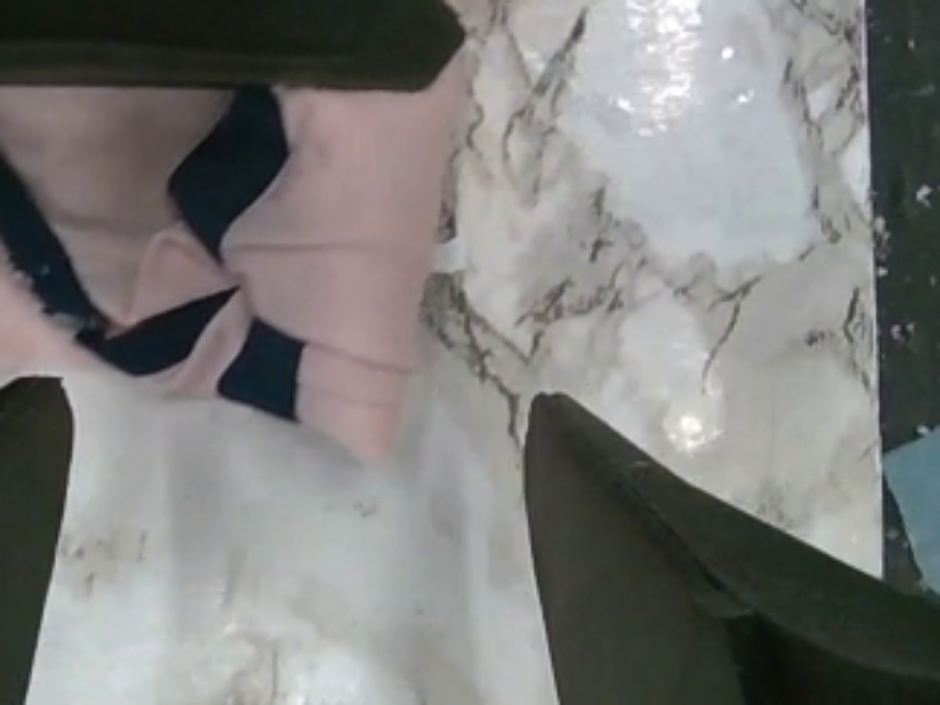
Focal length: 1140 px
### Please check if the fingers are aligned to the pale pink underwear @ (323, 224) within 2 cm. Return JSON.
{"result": true}

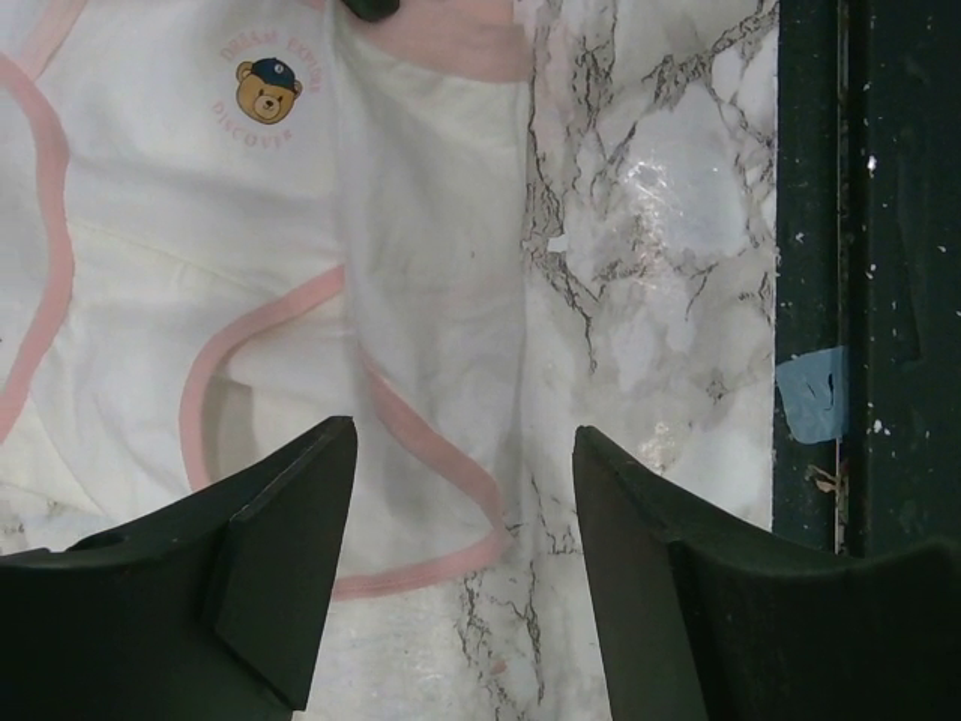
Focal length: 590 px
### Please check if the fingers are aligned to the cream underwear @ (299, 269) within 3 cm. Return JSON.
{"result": false}

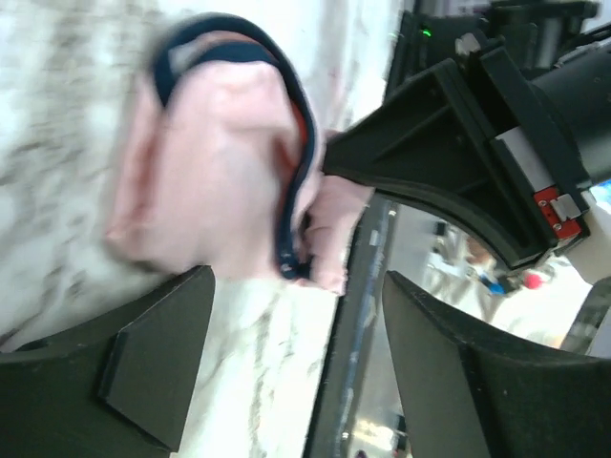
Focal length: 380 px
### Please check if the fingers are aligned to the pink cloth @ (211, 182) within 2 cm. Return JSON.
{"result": false}

